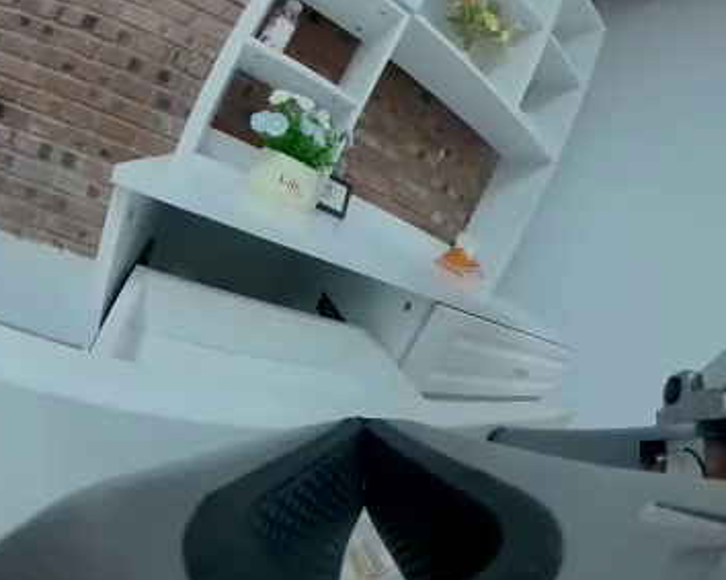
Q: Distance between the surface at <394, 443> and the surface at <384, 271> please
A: The vector from the surface at <394, 443> to the surface at <384, 271> has a length of 28.2 centimeters.
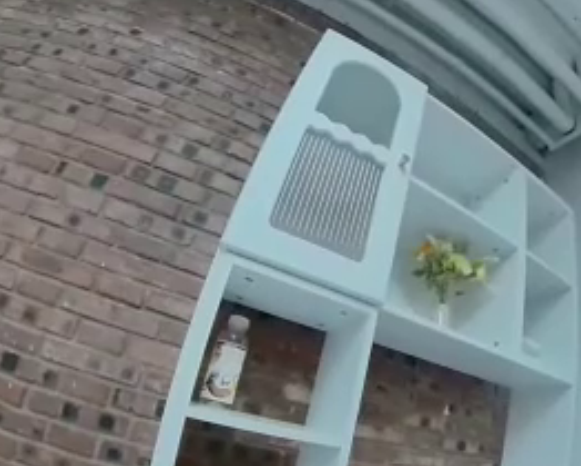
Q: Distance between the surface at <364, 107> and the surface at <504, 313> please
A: The vector from the surface at <364, 107> to the surface at <504, 313> has a length of 62.8 centimeters.
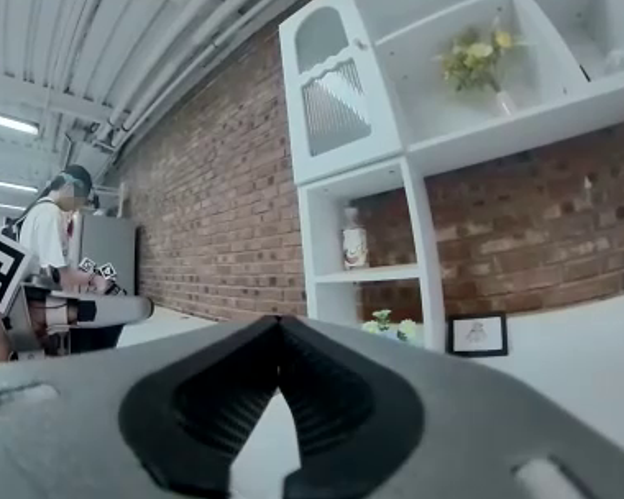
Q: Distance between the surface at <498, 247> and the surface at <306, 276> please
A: The vector from the surface at <498, 247> to the surface at <306, 276> has a length of 56.6 centimeters.
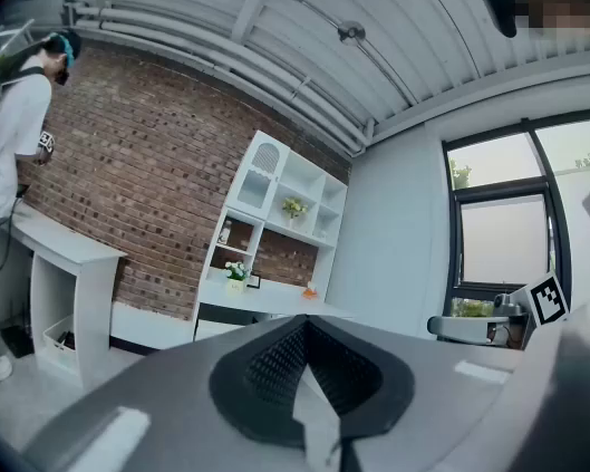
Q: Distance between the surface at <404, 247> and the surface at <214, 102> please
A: The vector from the surface at <404, 247> to the surface at <214, 102> has a length of 219.1 centimeters.
